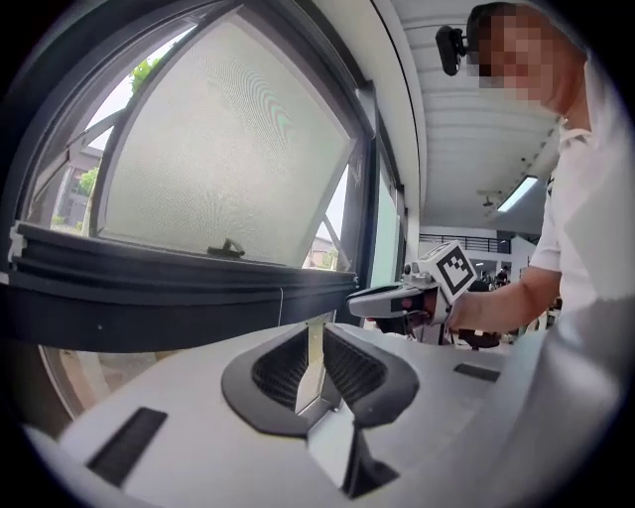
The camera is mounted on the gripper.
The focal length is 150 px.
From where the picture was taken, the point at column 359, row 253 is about 0.62 metres away.
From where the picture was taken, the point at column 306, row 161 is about 0.59 metres away.
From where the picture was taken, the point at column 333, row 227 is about 0.74 metres away.
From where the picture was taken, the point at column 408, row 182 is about 1.99 metres away.
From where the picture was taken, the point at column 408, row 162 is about 1.58 metres away.
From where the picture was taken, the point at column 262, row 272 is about 0.24 metres away.
